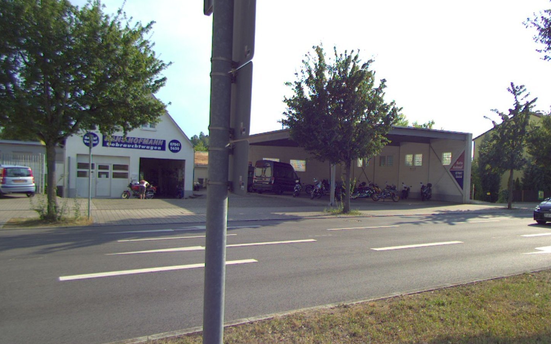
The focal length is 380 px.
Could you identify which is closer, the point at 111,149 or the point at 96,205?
the point at 96,205

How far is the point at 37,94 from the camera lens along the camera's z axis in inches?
532

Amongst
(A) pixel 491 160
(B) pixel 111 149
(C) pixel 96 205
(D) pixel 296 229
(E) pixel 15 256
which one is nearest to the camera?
(E) pixel 15 256

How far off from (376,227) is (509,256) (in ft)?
16.5

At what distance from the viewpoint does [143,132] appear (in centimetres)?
2686

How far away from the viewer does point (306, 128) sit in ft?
57.5

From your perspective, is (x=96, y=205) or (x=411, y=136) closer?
(x=96, y=205)

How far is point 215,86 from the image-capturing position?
2416mm

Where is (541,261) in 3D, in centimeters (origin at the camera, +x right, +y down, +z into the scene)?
(516, 167, 694)

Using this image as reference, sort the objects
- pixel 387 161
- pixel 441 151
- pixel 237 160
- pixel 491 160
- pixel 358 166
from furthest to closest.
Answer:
pixel 358 166 → pixel 387 161 → pixel 441 151 → pixel 491 160 → pixel 237 160

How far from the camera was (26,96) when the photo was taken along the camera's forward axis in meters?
12.2

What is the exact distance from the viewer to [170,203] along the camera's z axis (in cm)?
1934

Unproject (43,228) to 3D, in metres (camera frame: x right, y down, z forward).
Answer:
(-6.65, 1.58, 11.34)

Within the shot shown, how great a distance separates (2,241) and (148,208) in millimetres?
7465

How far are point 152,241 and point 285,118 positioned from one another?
34.7 ft

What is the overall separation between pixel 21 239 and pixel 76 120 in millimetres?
4680

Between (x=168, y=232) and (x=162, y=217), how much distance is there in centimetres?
374

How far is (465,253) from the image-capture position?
25.7 ft

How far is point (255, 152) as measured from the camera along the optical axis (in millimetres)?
41615

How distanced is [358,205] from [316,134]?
6.56 metres

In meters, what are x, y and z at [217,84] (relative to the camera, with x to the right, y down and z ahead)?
(-0.36, -0.53, 2.42)

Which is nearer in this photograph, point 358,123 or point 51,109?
point 51,109

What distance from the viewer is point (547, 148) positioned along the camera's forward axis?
27.1 metres
